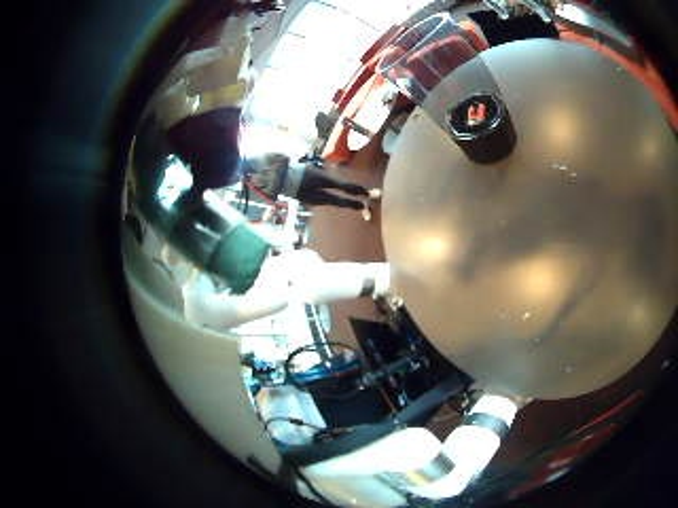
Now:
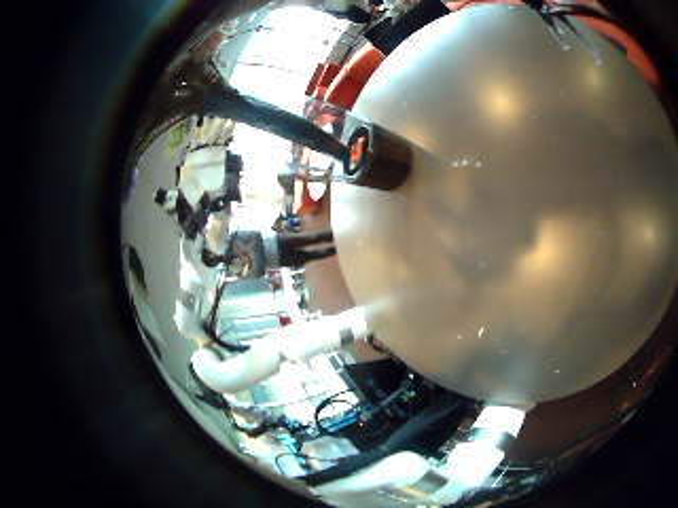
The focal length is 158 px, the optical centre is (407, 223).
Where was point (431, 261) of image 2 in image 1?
[504, 239]
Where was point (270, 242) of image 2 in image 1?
[294, 171]
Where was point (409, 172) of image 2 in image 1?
[510, 154]
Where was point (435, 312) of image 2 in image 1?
[488, 287]
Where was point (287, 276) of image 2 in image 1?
[293, 213]
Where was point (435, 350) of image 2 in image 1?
[468, 325]
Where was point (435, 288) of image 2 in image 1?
[498, 265]
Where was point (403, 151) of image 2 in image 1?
[513, 134]
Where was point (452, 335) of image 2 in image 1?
[496, 314]
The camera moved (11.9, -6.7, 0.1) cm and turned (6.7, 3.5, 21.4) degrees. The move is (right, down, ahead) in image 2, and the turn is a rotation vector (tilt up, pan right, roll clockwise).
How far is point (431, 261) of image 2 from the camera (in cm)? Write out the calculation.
In image 1: (504, 239)
Lens distortion: too large to triangulate
Depth ≈ 25.5 cm
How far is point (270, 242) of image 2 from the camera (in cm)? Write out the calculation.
In image 1: (294, 171)
Lens distortion: too large to triangulate
Depth ≈ 114.5 cm
